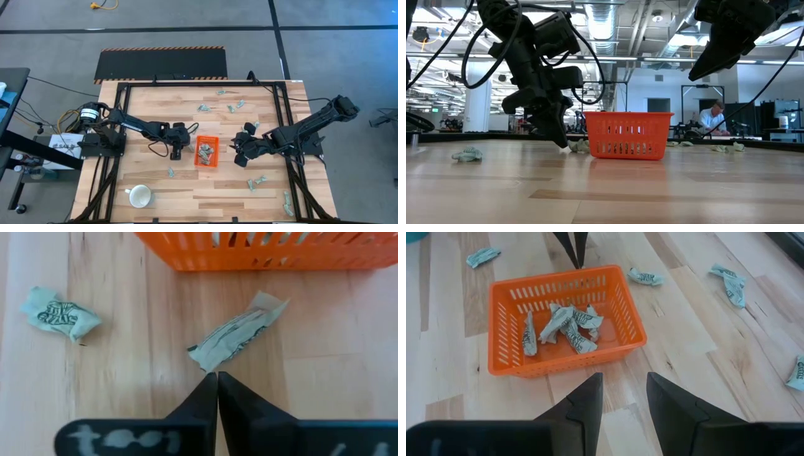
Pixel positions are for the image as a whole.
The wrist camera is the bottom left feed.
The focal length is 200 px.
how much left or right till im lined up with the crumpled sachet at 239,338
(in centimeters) 1.2 centimeters to the right.
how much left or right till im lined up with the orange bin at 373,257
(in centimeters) 7.4 centimeters to the right.
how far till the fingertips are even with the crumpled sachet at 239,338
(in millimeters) 12 millimeters.
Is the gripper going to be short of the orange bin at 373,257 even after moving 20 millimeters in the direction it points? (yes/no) No.
